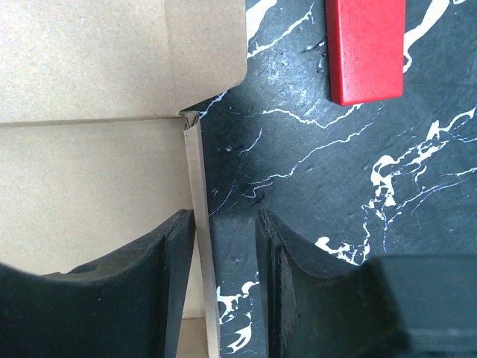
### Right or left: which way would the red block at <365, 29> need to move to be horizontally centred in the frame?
left

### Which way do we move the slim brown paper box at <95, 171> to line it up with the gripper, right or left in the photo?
right

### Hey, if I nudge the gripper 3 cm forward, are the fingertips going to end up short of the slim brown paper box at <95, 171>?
No

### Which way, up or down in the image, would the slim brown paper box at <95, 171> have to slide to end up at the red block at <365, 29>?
up

